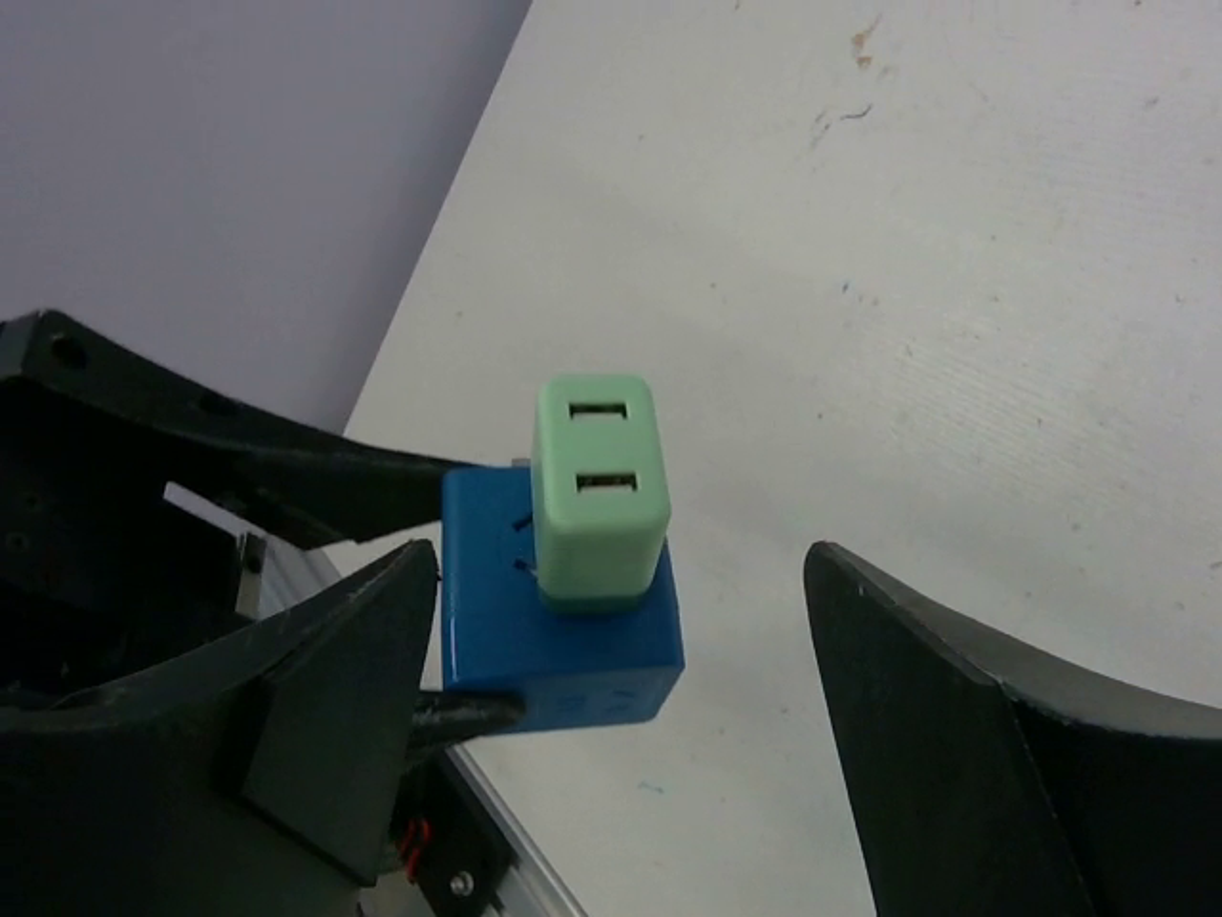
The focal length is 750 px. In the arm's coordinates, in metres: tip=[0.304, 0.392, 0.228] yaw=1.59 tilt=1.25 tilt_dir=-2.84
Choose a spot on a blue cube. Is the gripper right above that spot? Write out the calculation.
Blue cube: pixel (583, 669)
Spot straight below the gripper: (619, 560)
Error right in the picture ≈ -0.026 m
Error up in the picture ≈ -0.021 m
Picture right, in the arm's axes = (cos(yaw), sin(yaw)) = (cos(1.59), sin(1.59)) = (-0.019, 1.000)
Picture up, in the arm's axes = (-sin(yaw), cos(yaw)) = (-1.000, -0.019)
Move = error right · picture right + error up · picture up = -0.026 · (-0.019, 1.000) + (-0.021) · (-1.000, -0.019) = (0.021, -0.026) m
Target = tip + move = (0.304, 0.392) + (0.021, -0.026) = (0.325, 0.366) m
Distance to move = √(0.021² + (-0.026)²) = 0.033 m
Lined up (within 0.02 m)? 0.033 ≥ 0.02, so no
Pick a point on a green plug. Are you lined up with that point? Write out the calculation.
Green plug: pixel (600, 495)
Spot straight below the gripper: (619, 560)
Error right in the picture ≈ 0.001 m
Error up in the picture ≈ 0.011 m
Picture right, in the arm's axes = (cos(yaw), sin(yaw)) = (cos(1.59), sin(1.59)) = (-0.019, 1.000)
Picture up, in the arm's axes = (-sin(yaw), cos(yaw)) = (-1.000, -0.019)
Move = error right · picture right + error up · picture up = 0.001 · (-0.019, 1.000) + 0.011 · (-1.000, -0.019) = (-0.011, 0.001) m
Target = tip + move = (0.304, 0.392) + (-0.011, 0.001) = (0.293, 0.393) m
Distance to move = √((-0.011)² + 0.001²) = 0.011 m
Lined up (within 0.02 m)? 0.011 < 0.02, so yes
